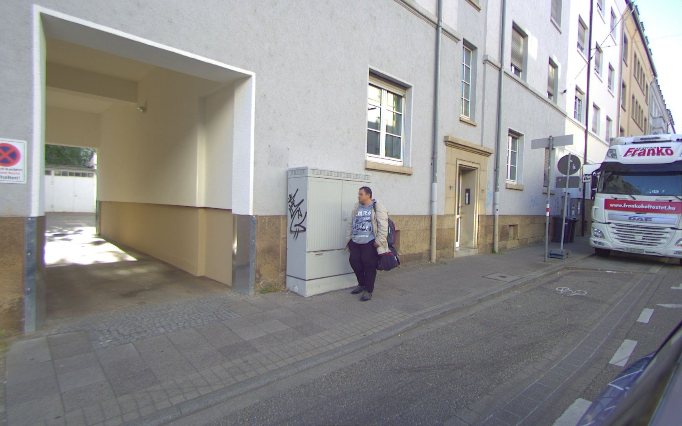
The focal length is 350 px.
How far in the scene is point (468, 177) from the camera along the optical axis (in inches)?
401

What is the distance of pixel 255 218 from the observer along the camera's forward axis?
5098mm

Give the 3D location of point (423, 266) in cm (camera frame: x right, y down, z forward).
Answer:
(187, 118, 759)

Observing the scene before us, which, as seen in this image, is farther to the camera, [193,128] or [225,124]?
[193,128]

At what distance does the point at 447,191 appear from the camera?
882 centimetres

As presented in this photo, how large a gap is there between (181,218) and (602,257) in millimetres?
11604

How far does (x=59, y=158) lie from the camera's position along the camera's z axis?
35.8 meters

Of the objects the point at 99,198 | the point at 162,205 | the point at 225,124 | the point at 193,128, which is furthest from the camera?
the point at 99,198

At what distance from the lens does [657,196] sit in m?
9.83

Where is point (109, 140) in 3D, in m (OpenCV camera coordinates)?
(-7.30, -2.11, 11.33)

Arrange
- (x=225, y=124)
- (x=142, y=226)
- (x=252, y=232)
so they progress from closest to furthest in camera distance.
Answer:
1. (x=252, y=232)
2. (x=225, y=124)
3. (x=142, y=226)

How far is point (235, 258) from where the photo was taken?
527 cm

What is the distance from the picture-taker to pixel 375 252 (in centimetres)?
510

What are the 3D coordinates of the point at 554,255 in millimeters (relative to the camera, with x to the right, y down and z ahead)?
(6341, 1290, 10239)

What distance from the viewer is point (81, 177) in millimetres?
24406

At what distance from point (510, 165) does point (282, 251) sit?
9.57 m

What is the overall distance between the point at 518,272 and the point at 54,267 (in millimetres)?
9155

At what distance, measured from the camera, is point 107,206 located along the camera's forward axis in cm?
1199

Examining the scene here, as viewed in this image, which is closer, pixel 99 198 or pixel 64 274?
pixel 64 274

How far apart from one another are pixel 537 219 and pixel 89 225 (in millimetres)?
18941

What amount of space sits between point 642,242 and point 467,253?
523 cm

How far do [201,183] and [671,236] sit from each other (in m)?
12.1

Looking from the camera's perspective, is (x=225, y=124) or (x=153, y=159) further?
(x=153, y=159)
